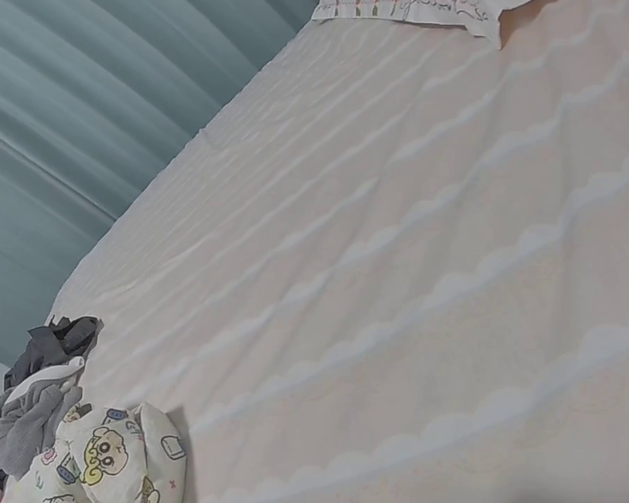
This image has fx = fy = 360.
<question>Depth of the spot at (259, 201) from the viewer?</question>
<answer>The spot at (259, 201) sits about 0.484 meters away.</answer>
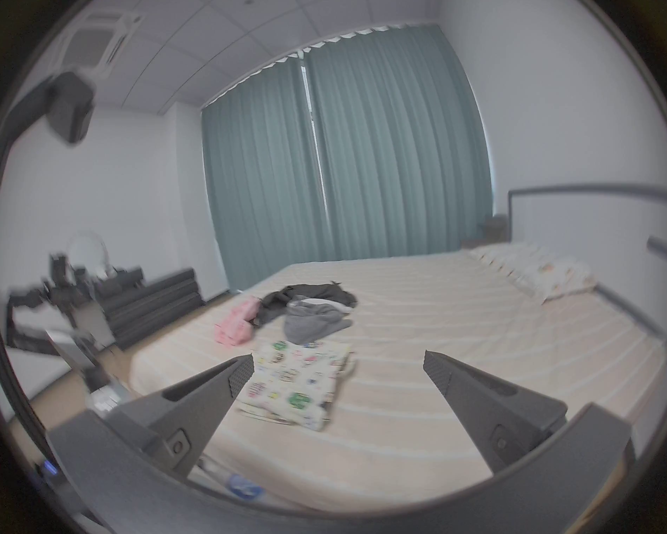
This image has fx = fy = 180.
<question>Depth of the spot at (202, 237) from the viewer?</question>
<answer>The spot at (202, 237) sits about 2.090 meters away.</answer>
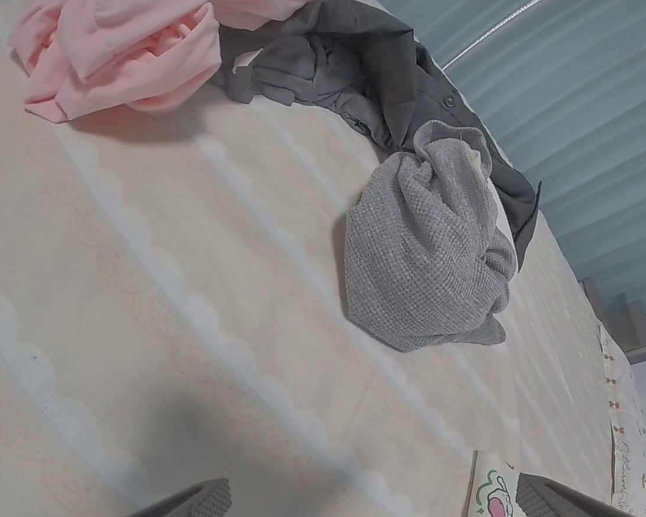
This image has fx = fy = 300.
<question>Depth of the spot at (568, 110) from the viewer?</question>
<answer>The spot at (568, 110) sits about 0.999 meters away.</answer>
